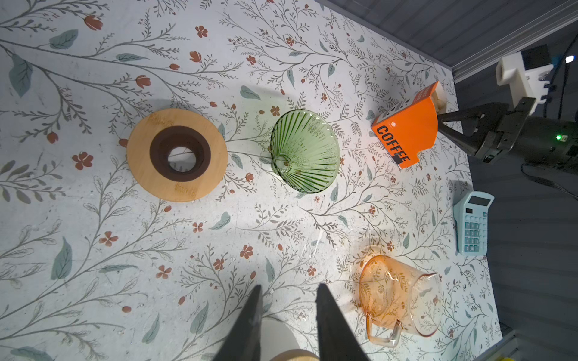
[request] Going by depth from the camera, is pixel x=182, y=123 the nearer one relative to pixel x=360, y=310? True or false?
[reply] true
[request] How far is pixel x=178, y=75 from me, looking through this camera? [cm]
[reply] 26.4 centimeters
[request] i need the depth for pixel x=80, y=35
[cm]
[reply] 22.4 centimeters
